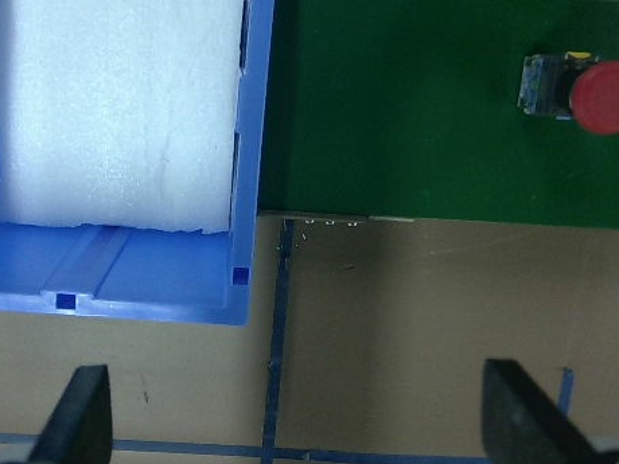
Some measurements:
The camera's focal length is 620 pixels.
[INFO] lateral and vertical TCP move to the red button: 18 centimeters to the right and 7 centimeters up
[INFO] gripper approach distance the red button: 18 centimeters
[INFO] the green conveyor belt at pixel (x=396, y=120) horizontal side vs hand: right
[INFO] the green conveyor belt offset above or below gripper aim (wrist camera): 5 centimeters up
